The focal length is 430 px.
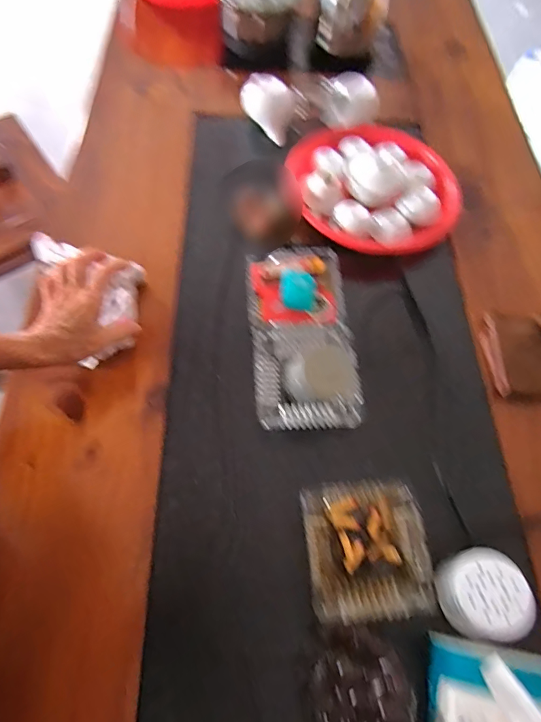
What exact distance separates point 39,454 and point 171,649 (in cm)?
24.6

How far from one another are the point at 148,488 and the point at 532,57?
89.69 inches

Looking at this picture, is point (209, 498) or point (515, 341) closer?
point (209, 498)

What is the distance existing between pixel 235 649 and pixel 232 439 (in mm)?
206

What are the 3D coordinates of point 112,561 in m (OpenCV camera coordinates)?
(-0.160, 0.203, 0.431)

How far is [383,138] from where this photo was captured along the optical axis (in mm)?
705

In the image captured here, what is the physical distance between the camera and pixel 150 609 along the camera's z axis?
0.414 m

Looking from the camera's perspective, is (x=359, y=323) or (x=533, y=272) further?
(x=533, y=272)

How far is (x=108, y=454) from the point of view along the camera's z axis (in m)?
0.478

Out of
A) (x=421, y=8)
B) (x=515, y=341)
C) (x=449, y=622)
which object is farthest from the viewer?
(x=421, y=8)

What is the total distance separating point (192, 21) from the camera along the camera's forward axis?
87.9cm

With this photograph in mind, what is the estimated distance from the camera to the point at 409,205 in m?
0.635

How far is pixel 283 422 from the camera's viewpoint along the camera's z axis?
1.637 feet

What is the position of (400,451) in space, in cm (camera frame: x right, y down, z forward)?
(16.3, 11.3, 53.1)

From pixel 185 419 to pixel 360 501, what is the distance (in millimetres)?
219

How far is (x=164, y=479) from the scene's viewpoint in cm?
47.1

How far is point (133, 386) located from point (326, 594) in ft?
1.033

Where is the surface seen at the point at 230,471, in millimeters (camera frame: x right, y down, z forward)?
(-46, 126, 487)

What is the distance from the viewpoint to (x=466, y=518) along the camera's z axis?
0.479m

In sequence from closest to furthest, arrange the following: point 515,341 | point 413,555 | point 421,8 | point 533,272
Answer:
point 413,555 → point 515,341 → point 533,272 → point 421,8

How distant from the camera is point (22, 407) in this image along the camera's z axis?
49.2cm

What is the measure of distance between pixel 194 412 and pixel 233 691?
0.900ft

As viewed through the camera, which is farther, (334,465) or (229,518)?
(334,465)
